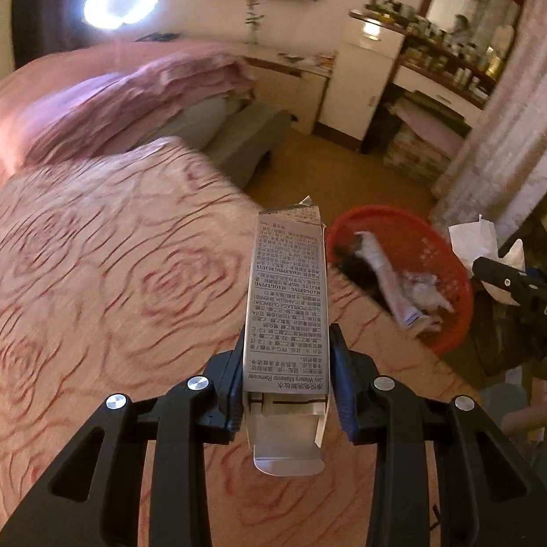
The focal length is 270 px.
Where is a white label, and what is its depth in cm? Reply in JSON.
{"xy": [287, 356], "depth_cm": 9.2}
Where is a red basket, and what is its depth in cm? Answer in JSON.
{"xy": [410, 242], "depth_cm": 36.1}
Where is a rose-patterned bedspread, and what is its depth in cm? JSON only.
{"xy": [95, 278], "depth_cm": 16.9}
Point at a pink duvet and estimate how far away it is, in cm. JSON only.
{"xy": [93, 101], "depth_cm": 40.1}
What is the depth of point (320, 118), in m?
1.399
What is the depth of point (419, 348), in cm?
18.9
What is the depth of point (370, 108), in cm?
122.1
